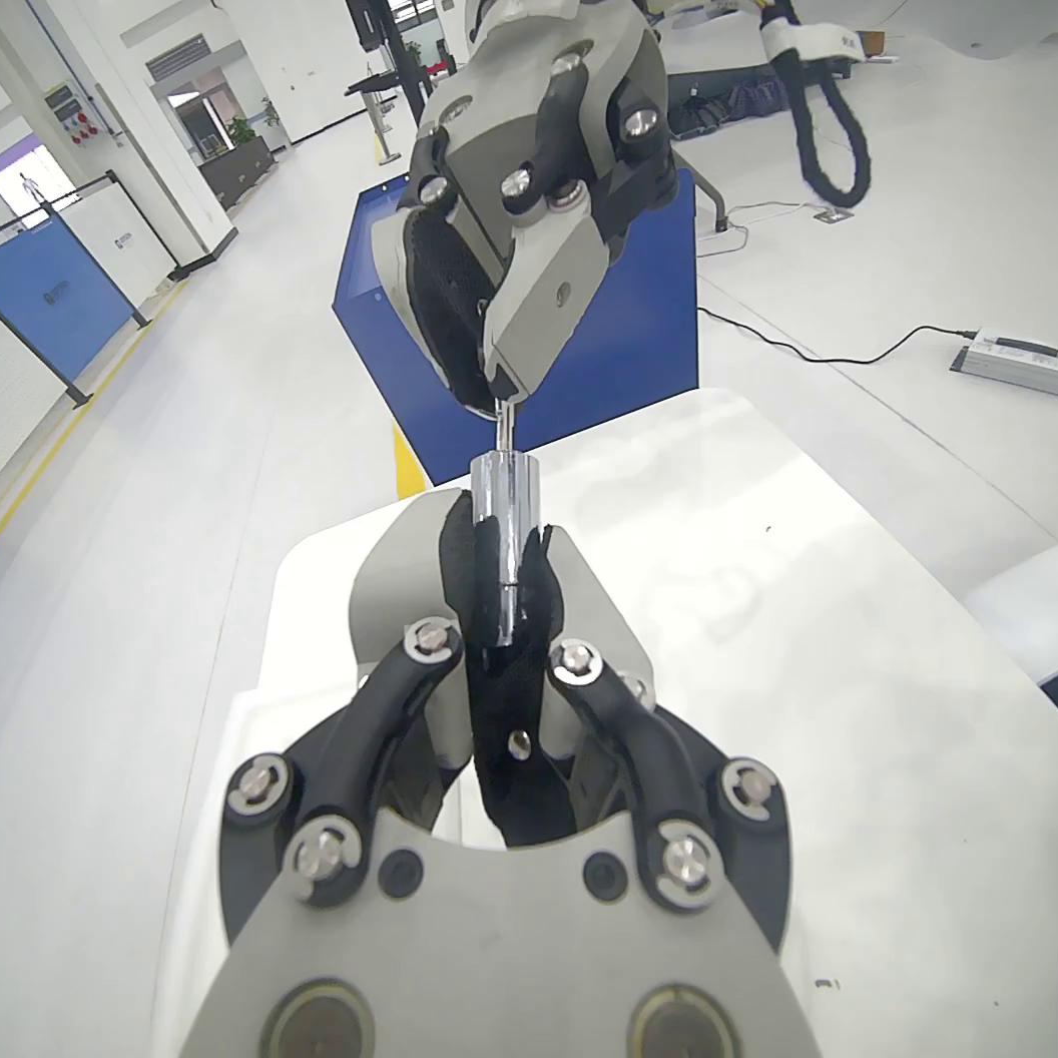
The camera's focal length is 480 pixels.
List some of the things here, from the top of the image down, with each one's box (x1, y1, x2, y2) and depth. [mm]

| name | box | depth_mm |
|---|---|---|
| blue partition panel | [334, 170, 698, 484] | 587 |
| white partition panel | [60, 183, 176, 308] | 4222 |

